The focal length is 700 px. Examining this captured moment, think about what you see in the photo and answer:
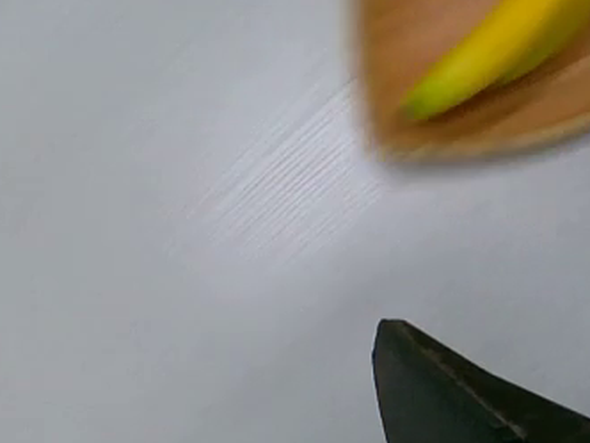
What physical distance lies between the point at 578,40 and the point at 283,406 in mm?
268

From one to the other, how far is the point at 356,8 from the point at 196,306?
21.2cm

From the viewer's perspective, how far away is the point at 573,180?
0.416 m

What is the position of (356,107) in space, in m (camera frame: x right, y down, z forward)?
(0.036, -0.069, 0.442)

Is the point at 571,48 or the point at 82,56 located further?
the point at 82,56

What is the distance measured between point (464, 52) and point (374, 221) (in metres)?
0.121

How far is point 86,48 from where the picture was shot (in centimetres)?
48.2

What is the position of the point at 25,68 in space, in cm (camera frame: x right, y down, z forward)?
(-19.6, -11.2, 49.2)

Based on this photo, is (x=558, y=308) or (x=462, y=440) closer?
(x=462, y=440)

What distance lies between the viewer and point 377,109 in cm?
42.6

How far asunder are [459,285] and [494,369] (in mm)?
52

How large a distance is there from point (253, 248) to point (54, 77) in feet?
0.629

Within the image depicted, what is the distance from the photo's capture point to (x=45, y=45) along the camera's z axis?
0.489 meters

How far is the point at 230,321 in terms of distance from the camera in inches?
17.77

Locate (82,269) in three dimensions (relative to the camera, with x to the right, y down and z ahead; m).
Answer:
(-0.149, 0.034, 0.474)

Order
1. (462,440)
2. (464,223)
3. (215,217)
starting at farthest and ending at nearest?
(215,217)
(464,223)
(462,440)

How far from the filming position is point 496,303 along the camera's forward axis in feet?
1.380

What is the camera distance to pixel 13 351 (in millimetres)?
483

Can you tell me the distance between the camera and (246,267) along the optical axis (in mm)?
451

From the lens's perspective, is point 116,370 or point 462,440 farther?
point 116,370

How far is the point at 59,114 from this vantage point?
48.4 cm

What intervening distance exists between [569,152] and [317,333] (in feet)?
0.586

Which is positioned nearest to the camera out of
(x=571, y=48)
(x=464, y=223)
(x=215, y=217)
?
(x=571, y=48)
